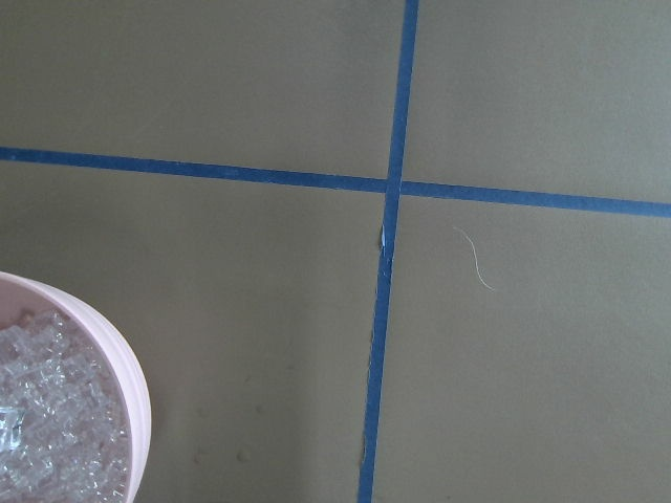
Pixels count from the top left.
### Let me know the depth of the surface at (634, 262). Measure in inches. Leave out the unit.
13.9

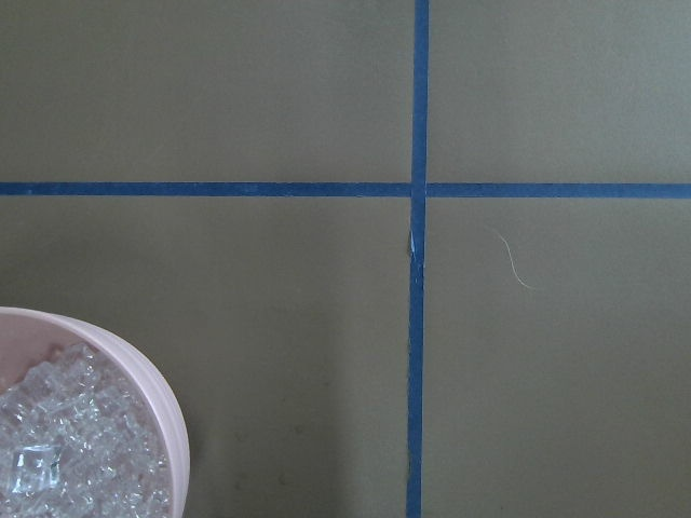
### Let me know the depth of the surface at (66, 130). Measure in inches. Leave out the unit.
14.7

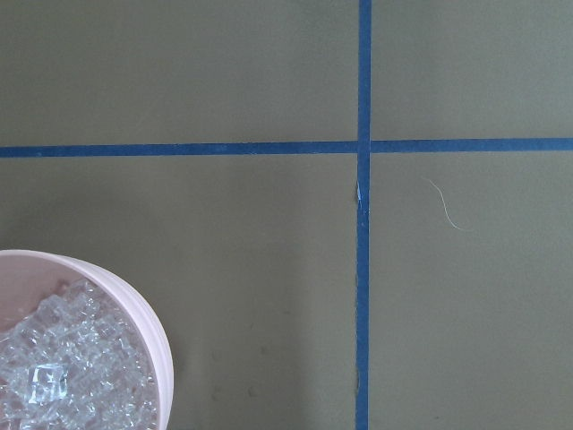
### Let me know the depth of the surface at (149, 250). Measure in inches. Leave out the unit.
14.3

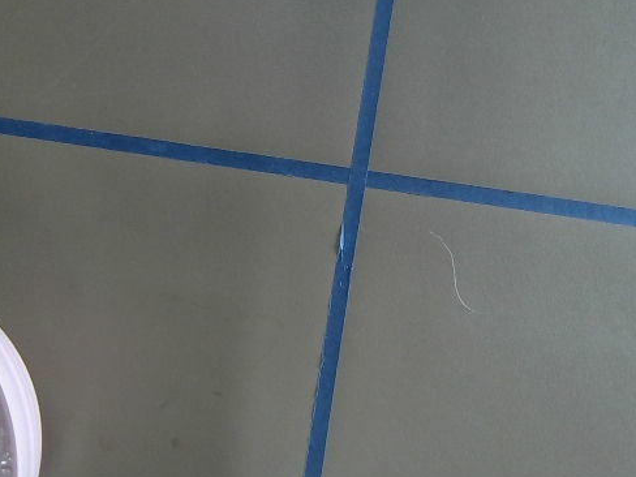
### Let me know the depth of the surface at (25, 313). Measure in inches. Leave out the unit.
13.9

